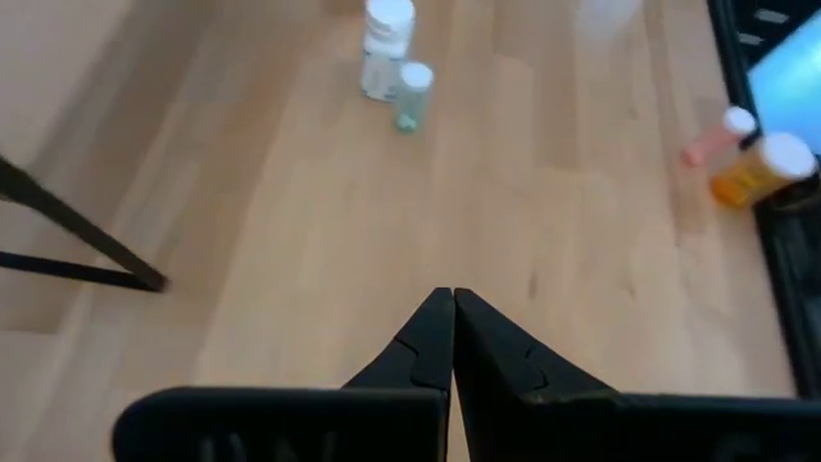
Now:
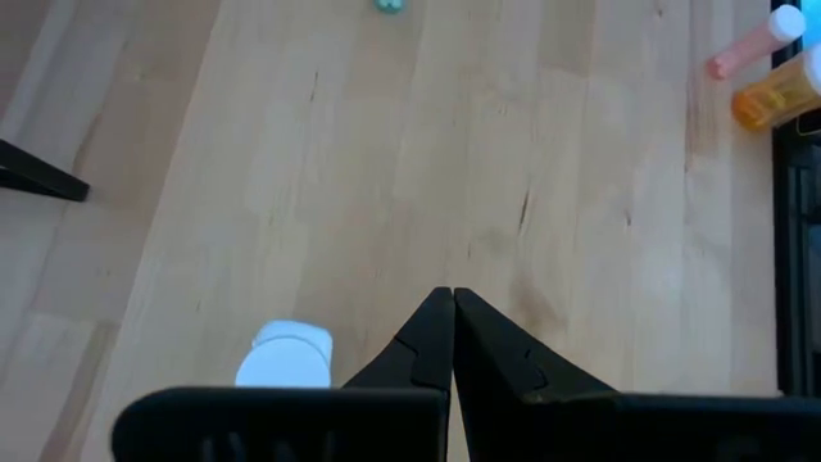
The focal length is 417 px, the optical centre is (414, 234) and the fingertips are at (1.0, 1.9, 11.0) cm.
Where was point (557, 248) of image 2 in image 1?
[568, 320]
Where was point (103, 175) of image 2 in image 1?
[179, 269]
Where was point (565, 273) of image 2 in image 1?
[578, 343]
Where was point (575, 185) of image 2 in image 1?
[578, 264]
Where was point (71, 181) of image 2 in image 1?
[152, 272]
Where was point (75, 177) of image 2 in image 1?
[155, 270]
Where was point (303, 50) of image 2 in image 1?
[340, 164]
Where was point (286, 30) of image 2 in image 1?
[326, 149]
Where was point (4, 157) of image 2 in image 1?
[103, 245]
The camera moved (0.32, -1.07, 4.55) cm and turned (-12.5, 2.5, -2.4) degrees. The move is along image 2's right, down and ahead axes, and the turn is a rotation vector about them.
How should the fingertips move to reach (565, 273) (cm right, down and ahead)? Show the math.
In image 1: (578, 343)
Lens distortion: small
With the camera's turn undone = (578, 343) rotated by (12.5, -2.5, 2.4) degrees = (550, 255)
Shift in y = 255 − 273 = -18 px
Pixels from centre = 255 − 234 = 21 px
Depth = (focal length × move down − pixels from centre × move ahead) / shift = (417 × (-1.07) − 21 × 4.55) / (-18) = (-446.19 − 95.55) / (-18) = -541.74 / (-18) = 30.1 cm
Right of the camera = (x − centre x) × depth / focal length = (565 − 414) × 30.1 / 417 = 10.9 cm
Down from the camera = (y − centre y) × depth / focal length = (273 − 234) × 30.1 / 417 = 2.8 cm
Offset = (right, down, depth) − fingertips = (10.9, 2.8, 30.1) − (1.0, 1.9, 11.0) = (9.9, 0.9, 19.1) cm
Between the fingers? no
